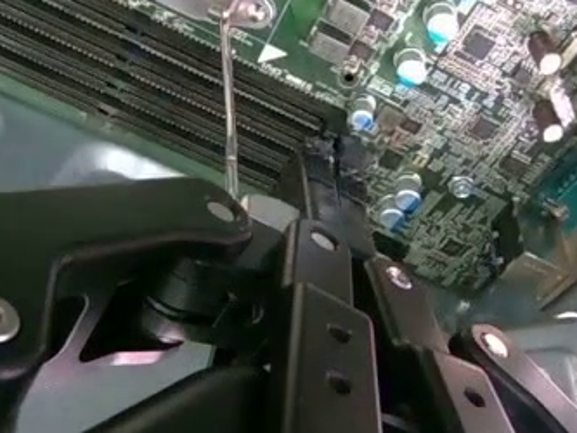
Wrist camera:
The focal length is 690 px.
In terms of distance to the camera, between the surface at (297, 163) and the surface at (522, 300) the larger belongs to the surface at (522, 300).
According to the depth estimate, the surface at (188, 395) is 8 centimeters from the camera.
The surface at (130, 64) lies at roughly 20 centimeters from the camera.
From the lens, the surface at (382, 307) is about 11 centimeters away.
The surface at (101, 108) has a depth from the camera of 22 centimeters.
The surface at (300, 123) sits 21 centimeters from the camera.
